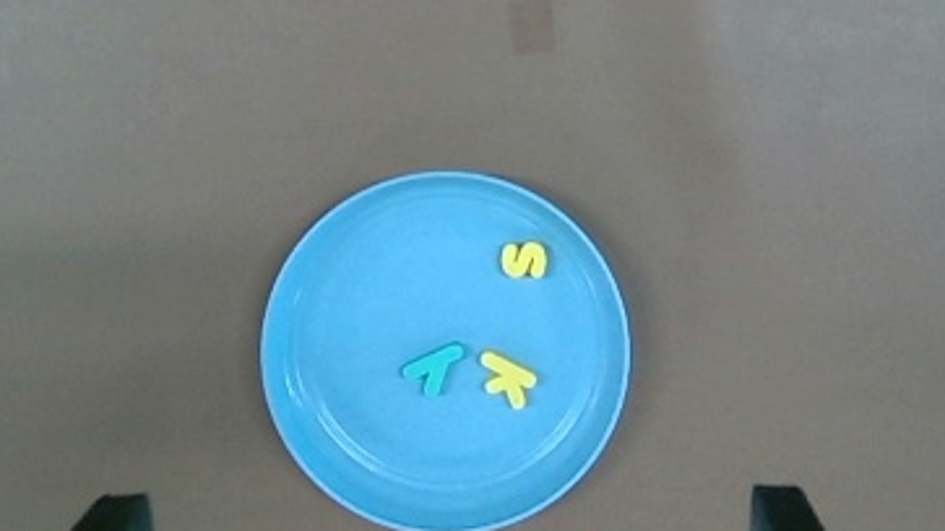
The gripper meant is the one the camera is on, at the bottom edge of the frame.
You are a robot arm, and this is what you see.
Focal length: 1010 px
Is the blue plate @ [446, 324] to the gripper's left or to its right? Left
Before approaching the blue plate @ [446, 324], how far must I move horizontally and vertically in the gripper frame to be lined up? 3.2 centimeters left, then 8.1 centimeters down
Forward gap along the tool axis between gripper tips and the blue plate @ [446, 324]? About 39.1 centimeters
